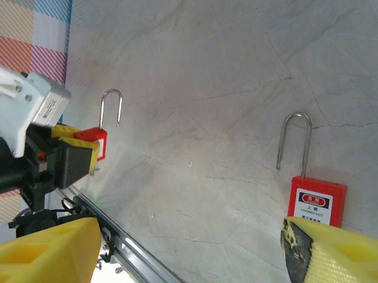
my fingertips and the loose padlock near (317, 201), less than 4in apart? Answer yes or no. No
